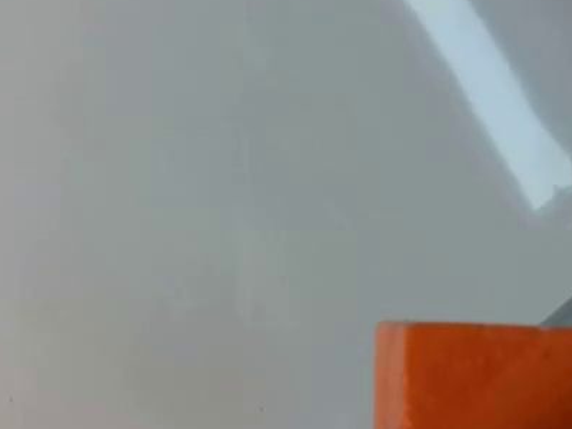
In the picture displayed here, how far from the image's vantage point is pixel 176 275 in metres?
0.259

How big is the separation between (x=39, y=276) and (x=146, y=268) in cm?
3.1

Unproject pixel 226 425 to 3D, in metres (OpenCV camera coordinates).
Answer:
(-0.018, 0.064, 0.262)

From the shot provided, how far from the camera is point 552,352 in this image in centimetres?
10.6

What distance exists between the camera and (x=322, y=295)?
0.265 meters

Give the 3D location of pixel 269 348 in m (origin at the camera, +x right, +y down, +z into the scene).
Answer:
(-0.005, 0.040, 0.263)

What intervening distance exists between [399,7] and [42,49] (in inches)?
4.13

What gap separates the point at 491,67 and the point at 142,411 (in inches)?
5.78

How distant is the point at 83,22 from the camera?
255 mm

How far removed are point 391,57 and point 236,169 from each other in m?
0.057

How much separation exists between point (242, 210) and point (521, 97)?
0.091m

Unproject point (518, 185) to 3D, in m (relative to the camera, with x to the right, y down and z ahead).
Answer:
(0.071, -0.009, 0.273)

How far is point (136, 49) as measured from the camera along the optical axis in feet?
0.841

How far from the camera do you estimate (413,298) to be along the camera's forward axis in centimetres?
26.9

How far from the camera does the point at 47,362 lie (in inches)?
10.04

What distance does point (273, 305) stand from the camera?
0.863 ft

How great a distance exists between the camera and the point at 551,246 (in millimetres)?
276

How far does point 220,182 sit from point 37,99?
58 millimetres
